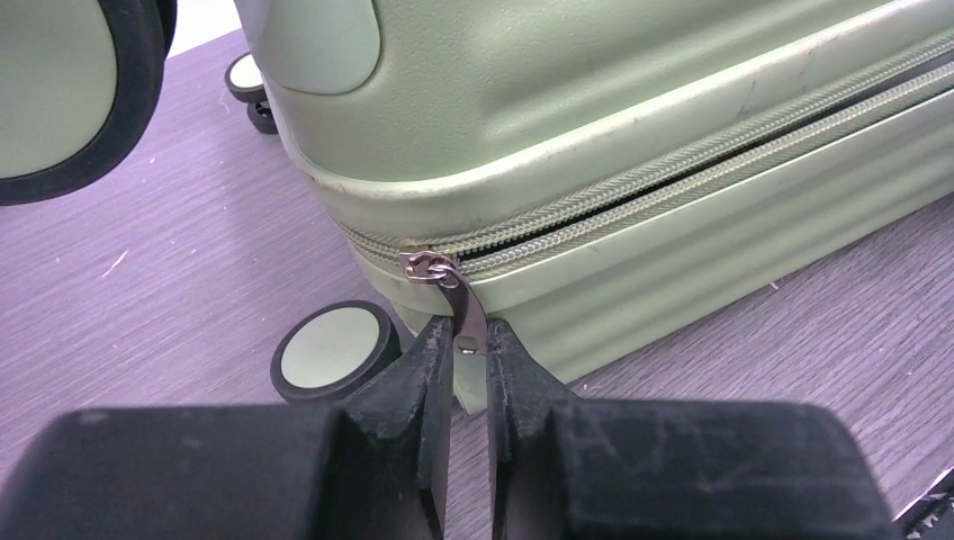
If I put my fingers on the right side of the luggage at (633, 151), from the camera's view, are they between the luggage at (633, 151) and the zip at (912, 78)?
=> yes
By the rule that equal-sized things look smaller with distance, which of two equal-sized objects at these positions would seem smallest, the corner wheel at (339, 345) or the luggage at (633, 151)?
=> the corner wheel
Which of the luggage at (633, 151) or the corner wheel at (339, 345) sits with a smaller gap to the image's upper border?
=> the luggage
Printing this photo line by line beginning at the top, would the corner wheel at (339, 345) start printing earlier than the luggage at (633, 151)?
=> no
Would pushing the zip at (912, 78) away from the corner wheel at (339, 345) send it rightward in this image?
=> yes
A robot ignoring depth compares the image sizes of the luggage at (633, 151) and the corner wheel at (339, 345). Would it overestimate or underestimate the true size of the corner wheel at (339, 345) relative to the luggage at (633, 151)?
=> underestimate
